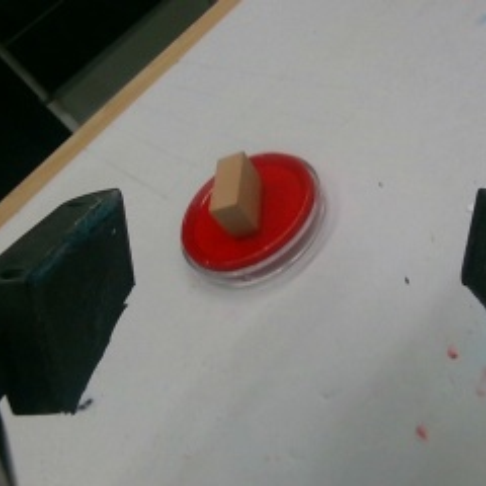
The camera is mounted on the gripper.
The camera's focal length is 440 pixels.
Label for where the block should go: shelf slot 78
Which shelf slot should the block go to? The block should go to shelf slot 78.
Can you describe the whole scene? A small tan block rests on a round red disc with a clear rim, which sits on a white surface with a few red and dark marks. Dark gripper jaws show at the left and right edges. A light wooden-looking edge and a dark area are visible at the upper left.
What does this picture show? It shows a tan block sitting on a round red disc on a white surface, between two dark gripper jaws.
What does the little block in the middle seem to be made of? It looks like it is made of wood.
